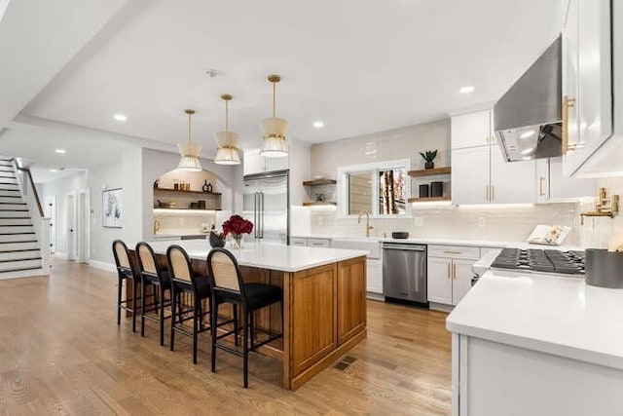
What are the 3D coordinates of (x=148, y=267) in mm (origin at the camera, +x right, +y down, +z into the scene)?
(-1650, 601, 3230)

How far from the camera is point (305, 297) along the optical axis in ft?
8.04

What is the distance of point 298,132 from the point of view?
5.36 meters

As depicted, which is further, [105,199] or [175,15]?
[105,199]

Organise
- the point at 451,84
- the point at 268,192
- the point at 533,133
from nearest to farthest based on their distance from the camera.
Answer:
1. the point at 533,133
2. the point at 451,84
3. the point at 268,192

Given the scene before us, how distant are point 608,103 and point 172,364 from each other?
309cm

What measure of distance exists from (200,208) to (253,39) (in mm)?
5533

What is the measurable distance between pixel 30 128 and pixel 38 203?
420 cm

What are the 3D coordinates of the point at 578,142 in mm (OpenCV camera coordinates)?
(907, -221, 1083)

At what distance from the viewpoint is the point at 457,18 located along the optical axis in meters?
2.31

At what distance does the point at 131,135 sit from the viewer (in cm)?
571

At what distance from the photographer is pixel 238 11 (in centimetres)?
225

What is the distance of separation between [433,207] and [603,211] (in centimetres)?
257

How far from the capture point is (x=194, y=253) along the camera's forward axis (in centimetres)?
299

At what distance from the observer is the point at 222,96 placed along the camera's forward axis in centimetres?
379

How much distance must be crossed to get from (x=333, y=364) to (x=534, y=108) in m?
2.30

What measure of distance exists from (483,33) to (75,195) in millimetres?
11021

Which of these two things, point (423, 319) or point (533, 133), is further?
point (423, 319)

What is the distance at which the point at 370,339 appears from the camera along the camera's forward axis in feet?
10.5

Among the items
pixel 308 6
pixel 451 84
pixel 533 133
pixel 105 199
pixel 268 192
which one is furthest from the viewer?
pixel 105 199

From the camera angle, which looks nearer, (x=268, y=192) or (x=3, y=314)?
(x=3, y=314)

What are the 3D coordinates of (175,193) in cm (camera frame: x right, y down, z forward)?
(-312, -34, 734)

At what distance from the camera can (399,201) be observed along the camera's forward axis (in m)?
5.18
